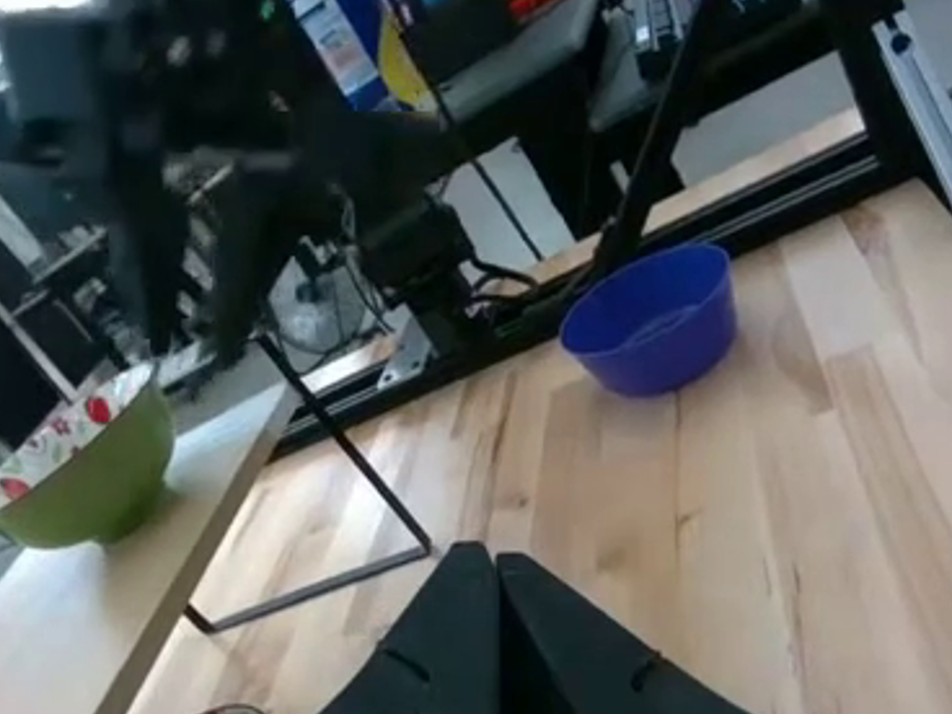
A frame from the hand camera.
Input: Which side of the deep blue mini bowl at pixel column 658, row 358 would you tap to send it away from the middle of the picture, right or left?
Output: left
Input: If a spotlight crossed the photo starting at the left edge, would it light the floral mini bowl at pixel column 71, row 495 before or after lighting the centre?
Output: before
